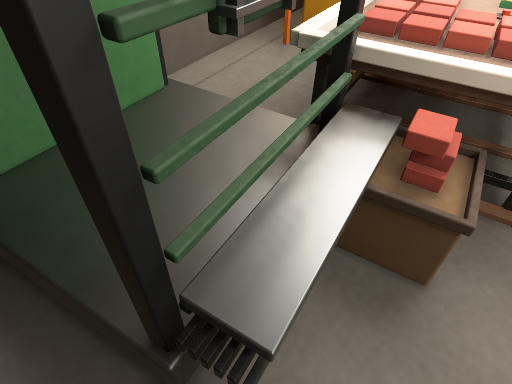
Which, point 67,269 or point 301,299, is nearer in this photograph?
point 301,299

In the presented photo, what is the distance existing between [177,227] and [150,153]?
2.186 feet

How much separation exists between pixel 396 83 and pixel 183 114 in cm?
225.4

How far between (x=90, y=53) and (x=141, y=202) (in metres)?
0.339

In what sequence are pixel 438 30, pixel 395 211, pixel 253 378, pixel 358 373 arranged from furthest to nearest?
pixel 438 30 → pixel 395 211 → pixel 358 373 → pixel 253 378

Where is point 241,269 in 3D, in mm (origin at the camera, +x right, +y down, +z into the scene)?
(-48, 257, 1084)

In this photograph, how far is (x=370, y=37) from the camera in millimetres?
2147

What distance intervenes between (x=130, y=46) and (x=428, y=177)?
6.797 ft

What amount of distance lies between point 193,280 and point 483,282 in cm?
154.8

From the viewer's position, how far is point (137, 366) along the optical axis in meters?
1.379

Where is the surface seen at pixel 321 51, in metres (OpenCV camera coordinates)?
(0.255, -0.548, 1.275)

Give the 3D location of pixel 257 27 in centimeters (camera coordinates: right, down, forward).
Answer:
(2.1, -232.4, 462.3)

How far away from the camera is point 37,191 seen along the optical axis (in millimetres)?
1785

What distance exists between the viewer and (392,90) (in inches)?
131.09

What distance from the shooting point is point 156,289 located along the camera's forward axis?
95.1cm

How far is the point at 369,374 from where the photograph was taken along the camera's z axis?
4.506 feet

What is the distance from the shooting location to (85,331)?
1482 mm

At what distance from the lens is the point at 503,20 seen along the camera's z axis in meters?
2.140

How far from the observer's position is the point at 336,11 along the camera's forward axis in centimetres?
225.9

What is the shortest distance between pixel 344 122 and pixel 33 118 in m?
1.780

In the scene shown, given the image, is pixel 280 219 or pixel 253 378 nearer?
pixel 253 378

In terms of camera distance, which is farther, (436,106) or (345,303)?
(436,106)

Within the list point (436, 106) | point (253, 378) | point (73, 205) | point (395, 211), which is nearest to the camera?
point (253, 378)
